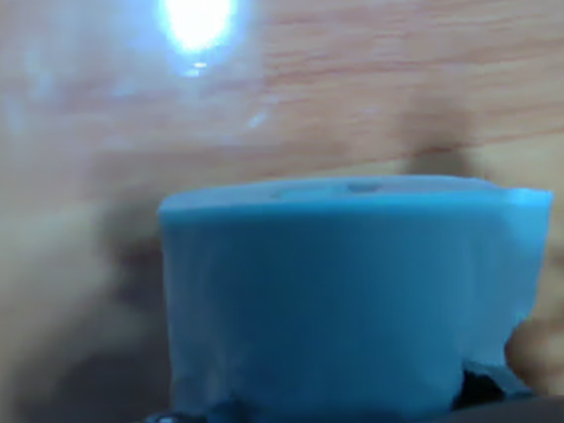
How far does the spot at pixel [525, 344] lie from the point of view of this shot?
37.3 centimetres
Next, the distance between the spot at pixel [96, 157] and the spot at pixel [169, 120].
3.2 centimetres
Estimate how far from the lens the spot at pixel [169, 120] is.
34.2 centimetres
What distance separates the spot at pixel [547, 296] from the spot at pixel [102, 122]?
18.8 centimetres
